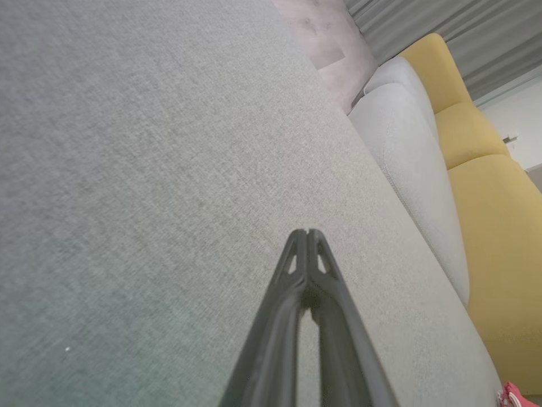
Looking at this photo, is the surface at (x=57, y=146) farther from the camera than the surface at (x=514, y=109)?
No
Distance from the surface at (x=450, y=46) to the surface at (x=514, y=109)?
43.7 inches
Tell me the distance between the camera and the surface at (x=450, y=46).
112.1 inches
Distance from camera: which is greater, the surface at (x=425, y=321) or the surface at (x=53, y=155)?
The surface at (x=425, y=321)
From this vantage point, how far off is the surface at (x=417, y=199)?
25.1 inches
how far between the surface at (x=417, y=199) and the surface at (x=53, y=155)
26.8 inches
